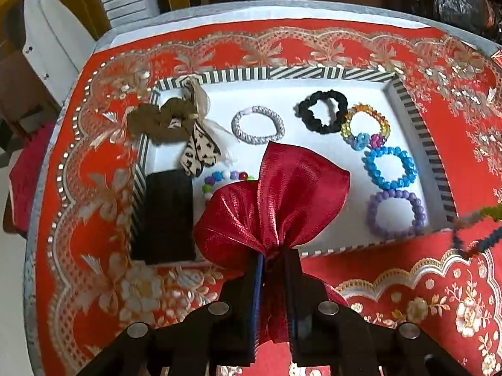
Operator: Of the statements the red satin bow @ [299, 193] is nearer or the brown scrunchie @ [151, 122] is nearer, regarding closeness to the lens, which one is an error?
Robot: The brown scrunchie is nearer.
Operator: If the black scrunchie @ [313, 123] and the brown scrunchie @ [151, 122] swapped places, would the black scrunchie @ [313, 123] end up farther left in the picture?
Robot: Yes.
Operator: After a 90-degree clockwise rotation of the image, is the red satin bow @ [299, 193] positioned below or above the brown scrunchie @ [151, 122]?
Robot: Below.
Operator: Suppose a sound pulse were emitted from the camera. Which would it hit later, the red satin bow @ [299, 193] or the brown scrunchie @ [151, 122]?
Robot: The brown scrunchie.
